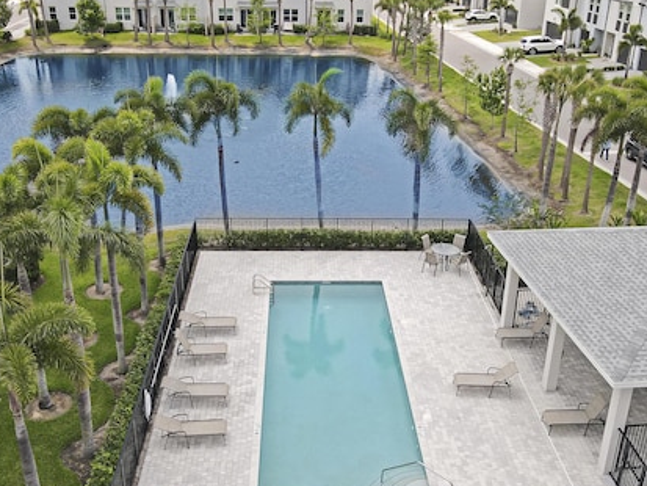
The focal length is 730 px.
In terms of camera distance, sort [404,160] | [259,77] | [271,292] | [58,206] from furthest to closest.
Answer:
[259,77]
[404,160]
[271,292]
[58,206]

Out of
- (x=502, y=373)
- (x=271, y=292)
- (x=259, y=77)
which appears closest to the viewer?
(x=502, y=373)

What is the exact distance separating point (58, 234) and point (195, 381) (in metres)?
6.67

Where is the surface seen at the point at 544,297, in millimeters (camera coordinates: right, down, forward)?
(5762, 1411, 19248)

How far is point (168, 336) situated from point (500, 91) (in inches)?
1075

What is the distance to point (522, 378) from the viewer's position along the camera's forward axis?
21195mm

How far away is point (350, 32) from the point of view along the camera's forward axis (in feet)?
229

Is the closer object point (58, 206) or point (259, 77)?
point (58, 206)

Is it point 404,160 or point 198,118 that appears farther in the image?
point 404,160

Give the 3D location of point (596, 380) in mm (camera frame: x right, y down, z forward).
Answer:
(7735, 3894, 20984)

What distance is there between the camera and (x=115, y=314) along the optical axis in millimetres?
20265

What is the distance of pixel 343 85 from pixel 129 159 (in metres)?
37.3

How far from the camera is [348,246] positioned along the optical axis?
29101 millimetres

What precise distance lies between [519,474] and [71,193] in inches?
492

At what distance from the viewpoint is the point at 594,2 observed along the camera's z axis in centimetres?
6417

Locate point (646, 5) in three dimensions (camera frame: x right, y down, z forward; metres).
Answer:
(24.32, -17.90, 55.70)

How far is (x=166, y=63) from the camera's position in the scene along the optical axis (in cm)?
6303

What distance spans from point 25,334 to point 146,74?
164ft

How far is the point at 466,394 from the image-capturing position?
66.9 ft

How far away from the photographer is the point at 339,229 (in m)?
29.8

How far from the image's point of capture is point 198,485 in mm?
16858

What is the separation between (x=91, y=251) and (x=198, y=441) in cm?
563

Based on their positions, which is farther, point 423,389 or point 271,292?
point 271,292
